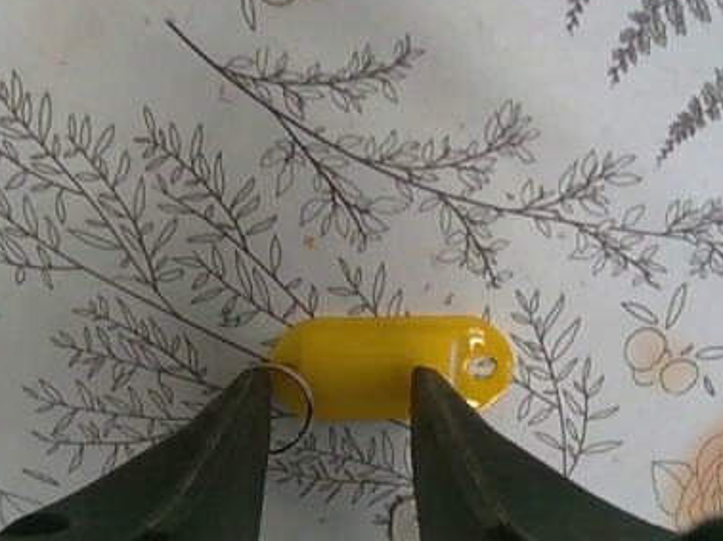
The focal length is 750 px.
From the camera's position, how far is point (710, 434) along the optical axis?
0.164m

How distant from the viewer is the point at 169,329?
146 mm

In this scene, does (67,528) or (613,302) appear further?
(613,302)

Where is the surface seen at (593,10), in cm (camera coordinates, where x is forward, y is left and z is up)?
(13.3, -4.1, 4.5)

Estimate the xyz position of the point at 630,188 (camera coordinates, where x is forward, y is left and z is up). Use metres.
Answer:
(0.144, -0.051, 0.016)

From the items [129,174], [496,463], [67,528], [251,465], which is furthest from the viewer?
[129,174]

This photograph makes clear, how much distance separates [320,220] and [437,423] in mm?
48

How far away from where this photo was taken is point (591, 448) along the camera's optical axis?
0.534ft

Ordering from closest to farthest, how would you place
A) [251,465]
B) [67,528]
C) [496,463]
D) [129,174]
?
[67,528]
[496,463]
[251,465]
[129,174]

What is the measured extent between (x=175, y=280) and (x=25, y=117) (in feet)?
0.128

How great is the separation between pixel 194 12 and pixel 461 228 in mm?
62

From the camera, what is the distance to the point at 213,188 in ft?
0.453

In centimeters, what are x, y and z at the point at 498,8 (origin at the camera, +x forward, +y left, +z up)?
(13.1, -2.4, 4.5)

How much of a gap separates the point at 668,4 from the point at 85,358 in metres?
0.127

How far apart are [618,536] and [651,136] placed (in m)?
0.092

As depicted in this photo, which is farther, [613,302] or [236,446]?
[613,302]

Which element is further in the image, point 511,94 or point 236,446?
point 511,94

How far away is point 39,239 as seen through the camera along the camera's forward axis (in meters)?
0.139

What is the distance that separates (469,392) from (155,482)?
8.1 centimetres

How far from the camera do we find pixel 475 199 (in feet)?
0.467

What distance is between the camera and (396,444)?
0.521 ft

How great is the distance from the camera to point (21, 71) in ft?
0.422

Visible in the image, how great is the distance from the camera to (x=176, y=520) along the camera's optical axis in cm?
7.4
